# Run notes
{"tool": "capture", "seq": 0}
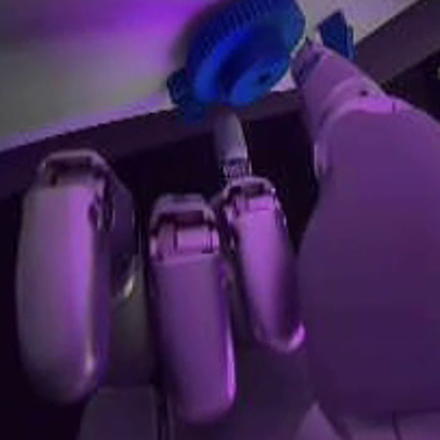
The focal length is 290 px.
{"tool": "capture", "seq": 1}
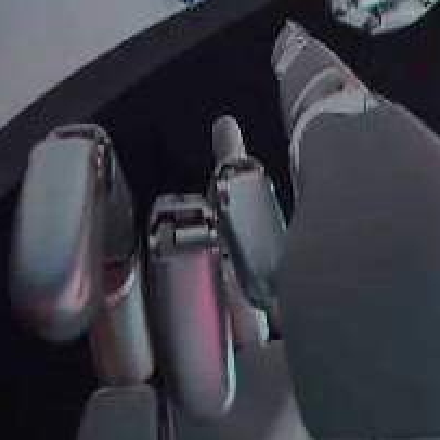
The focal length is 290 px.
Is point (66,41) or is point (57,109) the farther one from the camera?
point (57,109)
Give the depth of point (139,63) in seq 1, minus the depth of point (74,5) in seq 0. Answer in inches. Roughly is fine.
11 inches
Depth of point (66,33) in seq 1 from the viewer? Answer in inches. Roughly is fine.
8 inches
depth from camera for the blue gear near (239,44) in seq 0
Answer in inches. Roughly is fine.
5 inches
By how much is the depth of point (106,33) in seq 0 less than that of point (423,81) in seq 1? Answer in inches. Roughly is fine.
44 inches
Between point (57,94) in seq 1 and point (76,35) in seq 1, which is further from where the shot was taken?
point (57,94) in seq 1
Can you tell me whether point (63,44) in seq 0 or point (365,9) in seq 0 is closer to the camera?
point (63,44) in seq 0
